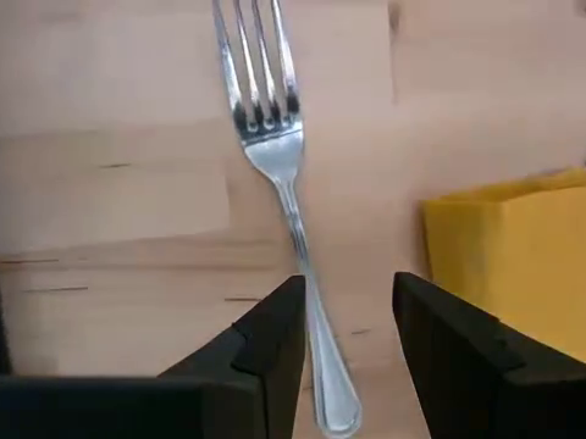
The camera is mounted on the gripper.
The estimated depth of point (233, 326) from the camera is 7cm.
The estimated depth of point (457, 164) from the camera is 19cm.
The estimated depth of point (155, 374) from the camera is 19cm.
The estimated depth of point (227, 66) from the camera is 17cm.
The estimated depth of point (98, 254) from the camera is 18cm.
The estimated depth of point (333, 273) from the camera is 19cm.
